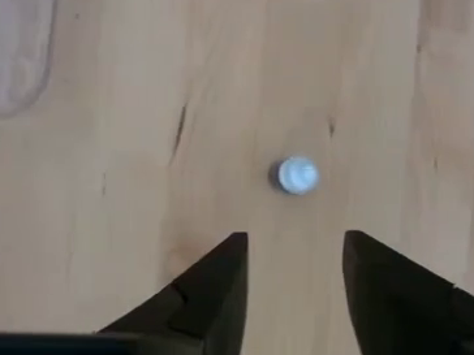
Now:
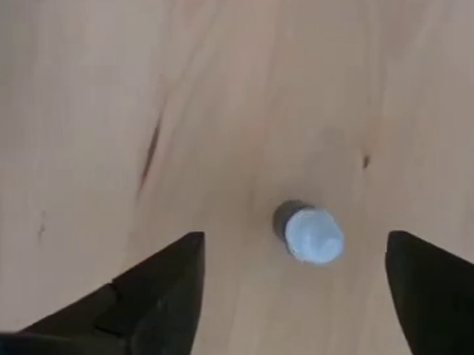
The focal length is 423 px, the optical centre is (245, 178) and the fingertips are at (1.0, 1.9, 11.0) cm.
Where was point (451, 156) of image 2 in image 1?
[391, 125]
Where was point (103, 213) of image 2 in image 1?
[147, 177]
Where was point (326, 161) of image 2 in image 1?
[303, 131]
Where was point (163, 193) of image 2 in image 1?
[190, 160]
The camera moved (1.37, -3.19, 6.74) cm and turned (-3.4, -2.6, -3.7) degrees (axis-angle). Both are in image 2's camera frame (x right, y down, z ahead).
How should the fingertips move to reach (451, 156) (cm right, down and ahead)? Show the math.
In image 1: (391, 125)
Lens distortion: small
Corrected for the turn = (391, 125) rotated by (3.4, 2.6, 3.7) degrees = (418, 109)
Shift in y = 109 − 156 = -47 px
Pixels from centre = 109 − 178 = -69 px
Depth = (focal length × move down − pixels from centre × move ahead) ÷ shift = (423 × (-3.19) − (-69) × 6.74) ÷ (-47) = (-1349.37 − (-465.06)) ÷ (-47) = -884.31 ÷ (-47) = 18.8 cm
Right of the camera = (x − centre x) × depth ÷ focal length = (451 − 245) × 18.8 ÷ 423 = 9.2 cm
Down from the camera = (y − centre y) × depth ÷ focal length = (156 − 178) × 18.8 ÷ 423 = -1.0 cm
Offset = (right, down, depth) − fingertips = (9.2, -1.0, 18.8) − (1.0, 1.9, 11.0) = (8.2, -2.9, 7.8) cm
Would the fingertips close on that exact spot? no
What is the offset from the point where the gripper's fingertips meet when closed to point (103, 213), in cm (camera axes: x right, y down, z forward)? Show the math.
In image 1: (147, 177)
Lens distortion: small
Corrected for the turn = (147, 177) rotated by (3.4, 2.6, 3.7) degrees = (168, 146)
Shift in y = 146 − 213 = -67 px
Pixels from centre = 146 − 178 = -32 px
Depth = (focal length × move down − pixels from centre × move ahead) ÷ shift = (423 × (-3.19) − (-32) × 6.74) ÷ (-67) = (-1349.37 − (-215.68)) ÷ (-67) = -1133.69 ÷ (-67) = 16.9 cm
Right of the camera = (x − centre x) × depth ÷ focal length = (103 − 245) × 16.9 ÷ 423 = -5.7 cm
Down from the camera = (y − centre y) × depth ÷ focal length = (213 − 178) × 16.9 ÷ 423 = 1.4 cm
Offset = (right, down, depth) − fingertips = (-5.7, 1.4, 16.9) − (1.0, 1.9, 11.0) = (-6.7, -0.5, 5.9) cm
Would the fingertips close on that exact spot? no
